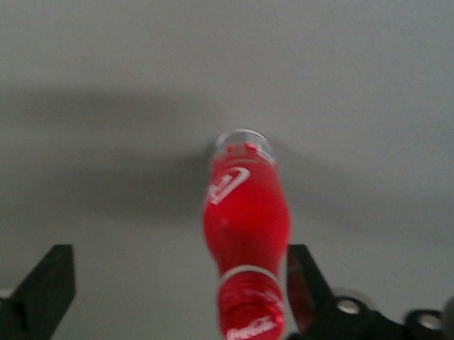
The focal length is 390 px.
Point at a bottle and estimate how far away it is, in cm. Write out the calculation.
Pixel: (246, 216)
Endpoints: (206, 239), (288, 239)
Size in the image = 288 - 206 = 82 px
Real size: about 4.4 cm
Depth = focal length * real size / size in the image = 390 * 4.4 / 82 = 20.9 cm
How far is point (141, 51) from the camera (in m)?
0.309
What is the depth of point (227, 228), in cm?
20.5
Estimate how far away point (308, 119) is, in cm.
31.5
